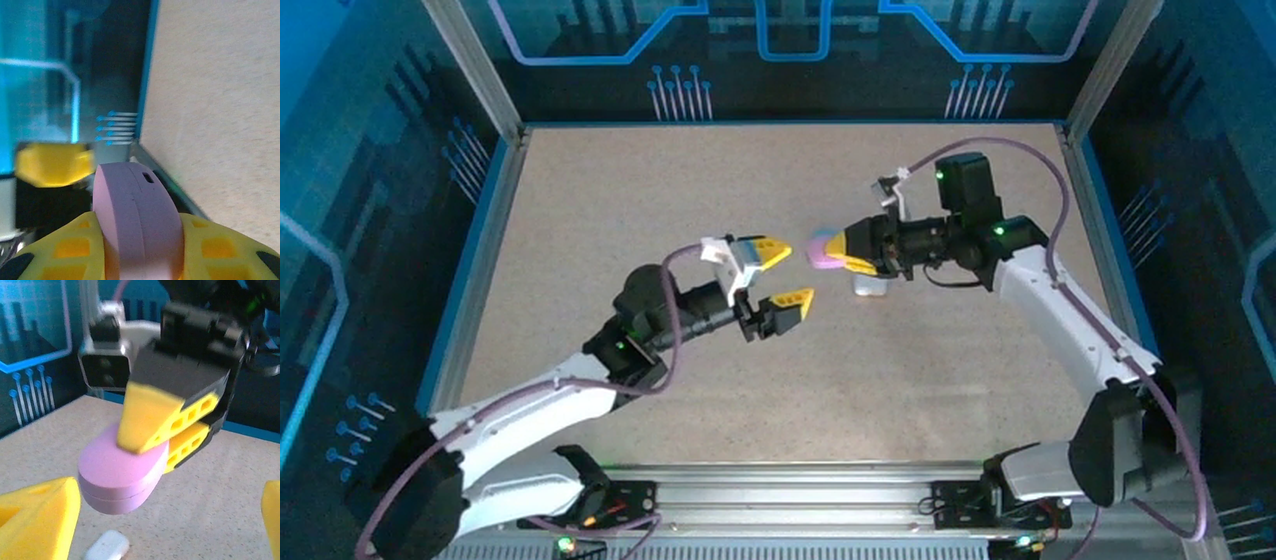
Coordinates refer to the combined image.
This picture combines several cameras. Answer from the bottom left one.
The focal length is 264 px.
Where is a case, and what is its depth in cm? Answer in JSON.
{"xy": [119, 475], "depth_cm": 12.3}
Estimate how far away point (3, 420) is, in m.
0.637
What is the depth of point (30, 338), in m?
0.660
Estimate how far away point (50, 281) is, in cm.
67.7
